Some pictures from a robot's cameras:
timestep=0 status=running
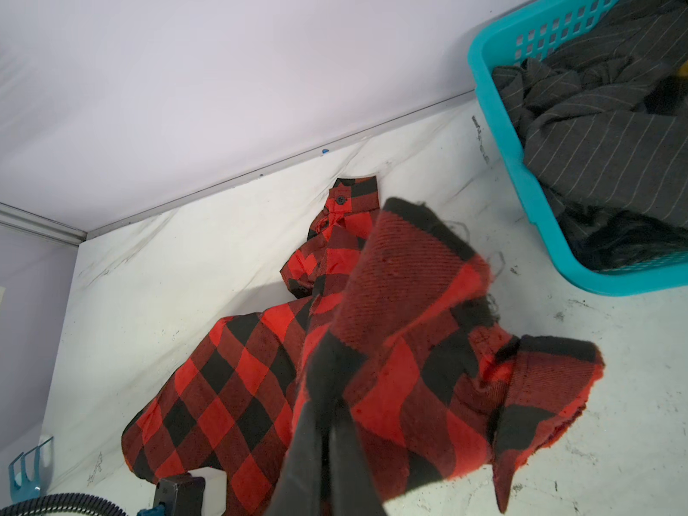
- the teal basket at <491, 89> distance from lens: 28.0 cm
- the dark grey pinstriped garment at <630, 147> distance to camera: 23.9 cm
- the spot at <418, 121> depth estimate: 42.0 cm
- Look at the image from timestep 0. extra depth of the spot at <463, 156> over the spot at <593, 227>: 12.5 cm
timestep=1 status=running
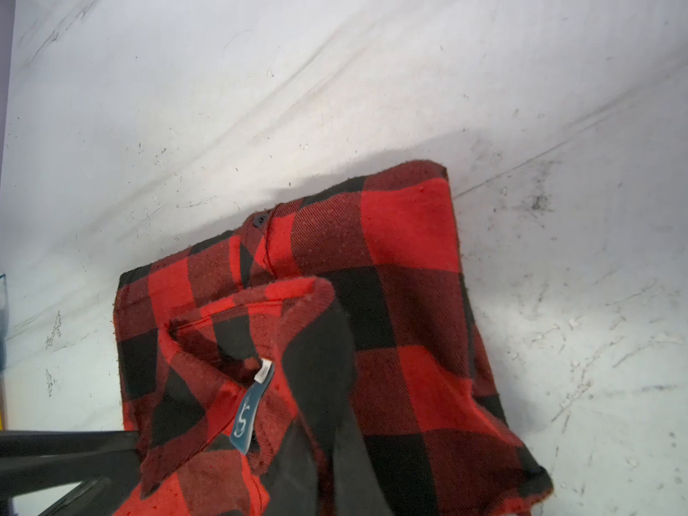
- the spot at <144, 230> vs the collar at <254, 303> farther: the spot at <144, 230>
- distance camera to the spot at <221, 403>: 16.7 cm
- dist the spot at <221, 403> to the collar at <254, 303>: 6.2 cm
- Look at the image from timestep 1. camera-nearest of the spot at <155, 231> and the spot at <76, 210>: the spot at <155, 231>
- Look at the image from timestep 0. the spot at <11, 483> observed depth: 46.1 cm
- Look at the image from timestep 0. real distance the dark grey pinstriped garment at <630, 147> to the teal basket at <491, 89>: 11.5 cm
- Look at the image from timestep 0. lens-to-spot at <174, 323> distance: 47.0 cm
